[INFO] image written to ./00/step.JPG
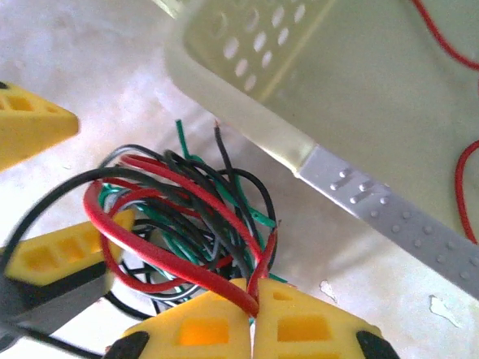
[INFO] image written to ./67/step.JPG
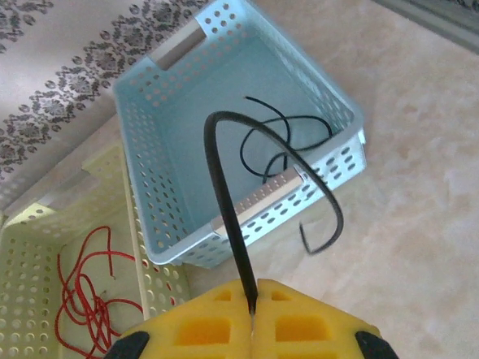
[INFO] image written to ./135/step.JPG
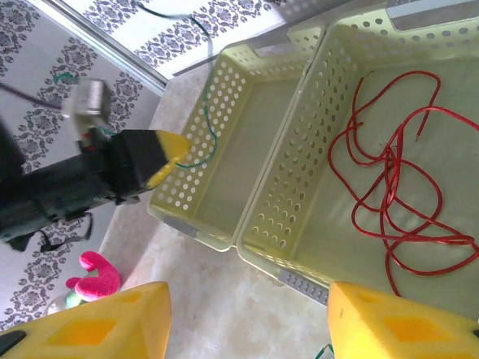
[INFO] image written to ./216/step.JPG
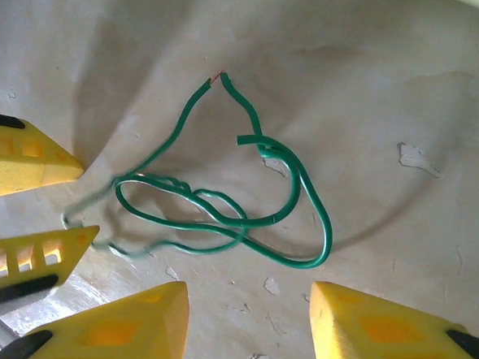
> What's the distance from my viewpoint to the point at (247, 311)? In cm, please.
14.9 centimetres
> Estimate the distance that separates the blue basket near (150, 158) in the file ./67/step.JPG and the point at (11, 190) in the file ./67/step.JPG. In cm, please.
39.4 centimetres
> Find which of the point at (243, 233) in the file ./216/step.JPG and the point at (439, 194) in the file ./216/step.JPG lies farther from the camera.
The point at (243, 233) in the file ./216/step.JPG
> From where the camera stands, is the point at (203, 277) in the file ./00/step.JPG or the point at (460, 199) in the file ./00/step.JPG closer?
The point at (203, 277) in the file ./00/step.JPG
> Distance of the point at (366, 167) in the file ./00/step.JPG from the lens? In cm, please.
16.5 centimetres
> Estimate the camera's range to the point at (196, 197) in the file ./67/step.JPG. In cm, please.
38.6 centimetres
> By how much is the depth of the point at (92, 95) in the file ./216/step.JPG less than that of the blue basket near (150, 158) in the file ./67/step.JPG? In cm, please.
21.4 centimetres
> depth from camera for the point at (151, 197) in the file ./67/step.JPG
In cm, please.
33.2 centimetres
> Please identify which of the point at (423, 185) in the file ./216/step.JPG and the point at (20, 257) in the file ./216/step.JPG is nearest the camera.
The point at (423, 185) in the file ./216/step.JPG
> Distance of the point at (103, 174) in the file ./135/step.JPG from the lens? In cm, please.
30.2 centimetres
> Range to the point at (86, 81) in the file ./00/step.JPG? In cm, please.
22.2 centimetres
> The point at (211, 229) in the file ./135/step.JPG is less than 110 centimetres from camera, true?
Yep
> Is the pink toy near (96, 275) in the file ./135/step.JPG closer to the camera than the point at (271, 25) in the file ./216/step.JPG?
Nope
